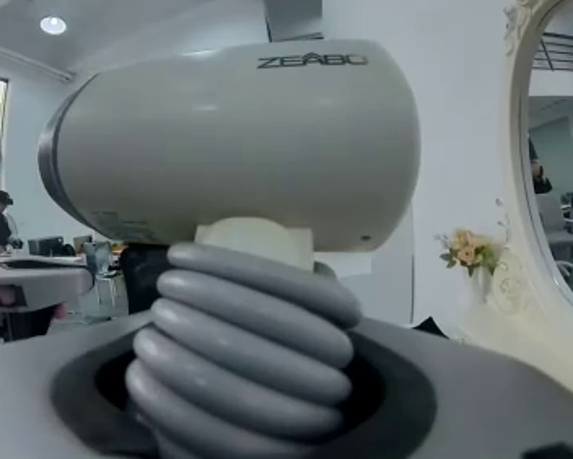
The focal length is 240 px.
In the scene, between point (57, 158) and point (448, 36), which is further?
point (448, 36)

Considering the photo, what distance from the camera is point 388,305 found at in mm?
1386

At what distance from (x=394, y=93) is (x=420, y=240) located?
51.46 inches

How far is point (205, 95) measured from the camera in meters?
0.071

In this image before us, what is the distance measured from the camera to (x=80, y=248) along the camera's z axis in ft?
14.802

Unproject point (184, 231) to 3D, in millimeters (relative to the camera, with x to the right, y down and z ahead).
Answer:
(-41, 2, 94)

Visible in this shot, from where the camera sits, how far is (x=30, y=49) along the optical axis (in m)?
2.391

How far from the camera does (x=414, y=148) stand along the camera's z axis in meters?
0.079

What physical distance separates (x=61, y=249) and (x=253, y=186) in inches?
223.33

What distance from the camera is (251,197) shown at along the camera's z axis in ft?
0.269

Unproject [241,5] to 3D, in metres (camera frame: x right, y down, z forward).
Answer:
(-0.653, -3.988, 3.233)

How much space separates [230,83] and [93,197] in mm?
72

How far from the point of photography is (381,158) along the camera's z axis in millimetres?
78

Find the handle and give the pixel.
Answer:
(240, 380)

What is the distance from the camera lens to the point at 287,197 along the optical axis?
0.271ft

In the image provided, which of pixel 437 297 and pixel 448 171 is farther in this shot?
pixel 437 297

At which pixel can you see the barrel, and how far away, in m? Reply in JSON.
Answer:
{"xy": [243, 158], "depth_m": 0.075}

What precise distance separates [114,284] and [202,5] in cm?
486.6

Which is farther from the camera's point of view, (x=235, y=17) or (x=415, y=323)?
(x=235, y=17)
